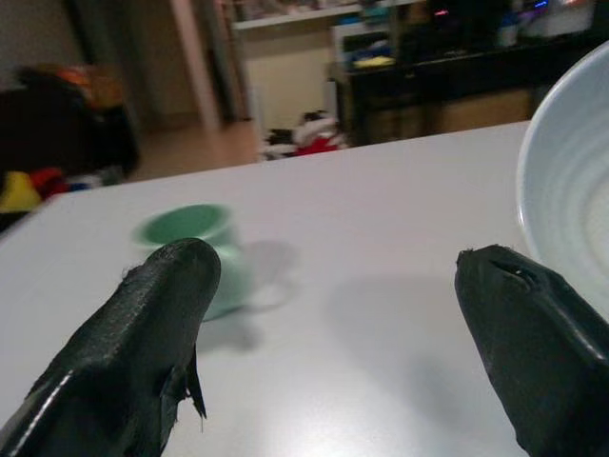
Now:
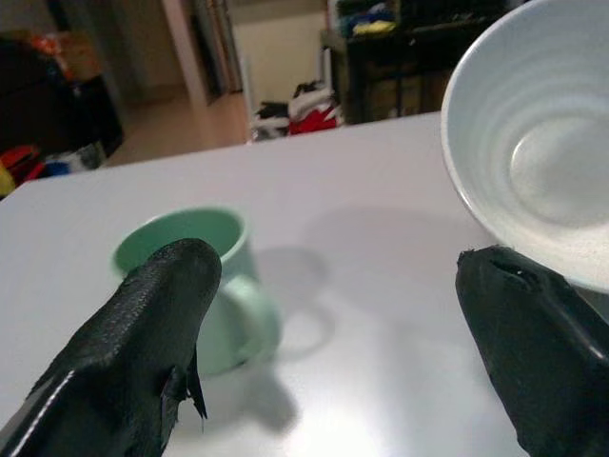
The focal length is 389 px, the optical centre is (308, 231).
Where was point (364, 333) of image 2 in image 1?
[325, 303]
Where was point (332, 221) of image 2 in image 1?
[312, 224]
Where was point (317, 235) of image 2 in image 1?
[298, 234]
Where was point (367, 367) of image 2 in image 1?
[324, 325]
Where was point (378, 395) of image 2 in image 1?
[329, 343]
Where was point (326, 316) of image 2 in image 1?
[298, 291]
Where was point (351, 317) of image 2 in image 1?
[317, 292]
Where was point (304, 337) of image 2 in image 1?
[278, 306]
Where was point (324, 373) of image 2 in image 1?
[291, 329]
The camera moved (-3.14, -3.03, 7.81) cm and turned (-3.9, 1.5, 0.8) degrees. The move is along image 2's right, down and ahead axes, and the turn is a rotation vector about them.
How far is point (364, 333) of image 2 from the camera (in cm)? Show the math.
Same point in image 1: (325, 303)
Lens distortion: small
Corrected for the turn = (325, 303) rotated by (3.9, -1.5, -0.8) degrees = (315, 276)
Disparity in y = 276 − 333 = -57 px
Pixels from centre = 276 − 231 = 45 px
Depth = (focal length × move down − pixels from centre × move ahead) / disparity = (389 × (-3.03) − 45 × 7.81) / (-57) = (-1178.67 − 351.45) / (-57) = -1530.12 / (-57) = 26.8 cm
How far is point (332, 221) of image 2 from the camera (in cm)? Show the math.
Same point in image 1: (312, 224)
Lens distortion: small
Corrected for the turn = (312, 224) rotated by (3.9, -1.5, -0.8) degrees = (302, 197)
Disparity in x = 302 − 332 = -30 px
Pixels from centre = 302 − 308 = -6 px
Depth = (focal length × move right − pixels from centre × move ahead) / disparity = (389 × (-3.14) − (-6) × 7.81) / (-30) = (-1221.46 − (-46.86)) / (-30) = -1174.6 / (-30) = 39.2 cm
